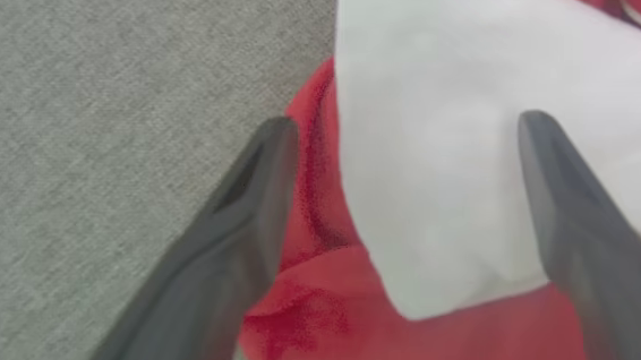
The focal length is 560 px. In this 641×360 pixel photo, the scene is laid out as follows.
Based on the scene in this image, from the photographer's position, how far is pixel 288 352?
147 millimetres

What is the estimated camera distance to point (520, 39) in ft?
0.333

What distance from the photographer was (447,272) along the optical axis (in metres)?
0.119

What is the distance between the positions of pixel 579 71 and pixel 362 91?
4.4 centimetres

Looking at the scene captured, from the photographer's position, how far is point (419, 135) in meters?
0.111

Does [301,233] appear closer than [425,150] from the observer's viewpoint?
No

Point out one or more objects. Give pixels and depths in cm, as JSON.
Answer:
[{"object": "white sleeve", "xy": [461, 153], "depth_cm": 11.1}]

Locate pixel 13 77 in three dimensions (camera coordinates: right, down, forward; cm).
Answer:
(-8.7, -3.0, 17.4)

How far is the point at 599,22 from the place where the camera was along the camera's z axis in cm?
10.1

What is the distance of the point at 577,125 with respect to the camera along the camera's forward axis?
104 mm

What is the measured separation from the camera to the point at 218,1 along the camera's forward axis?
0.169m

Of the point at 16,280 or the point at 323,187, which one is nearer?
the point at 323,187

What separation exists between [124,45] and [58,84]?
0.021m

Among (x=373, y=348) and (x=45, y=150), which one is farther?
(x=45, y=150)

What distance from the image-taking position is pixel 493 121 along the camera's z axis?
10.8 cm

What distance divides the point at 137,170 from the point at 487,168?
3.93 inches

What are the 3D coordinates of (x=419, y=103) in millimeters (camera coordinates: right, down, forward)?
(19, -15, 108)

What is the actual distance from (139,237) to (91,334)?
0.027m
